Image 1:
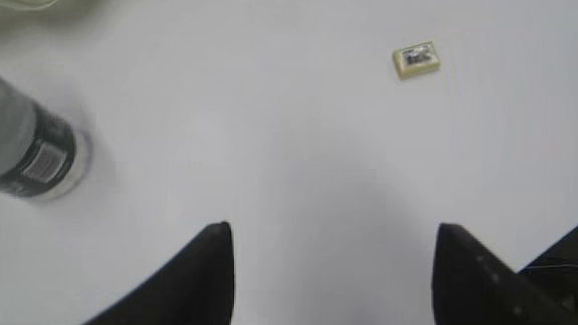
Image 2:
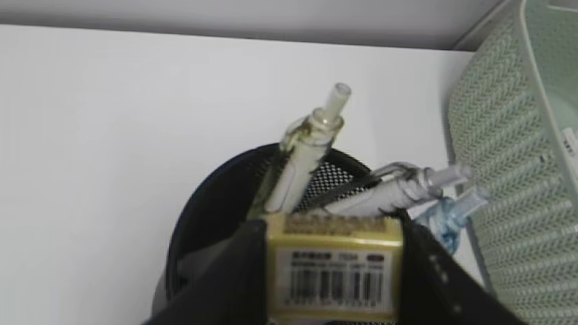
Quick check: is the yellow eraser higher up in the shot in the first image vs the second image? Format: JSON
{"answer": "yes"}
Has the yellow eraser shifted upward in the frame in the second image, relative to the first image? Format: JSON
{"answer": "no"}
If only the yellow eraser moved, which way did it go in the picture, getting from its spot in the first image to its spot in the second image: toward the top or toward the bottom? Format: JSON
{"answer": "toward the bottom"}
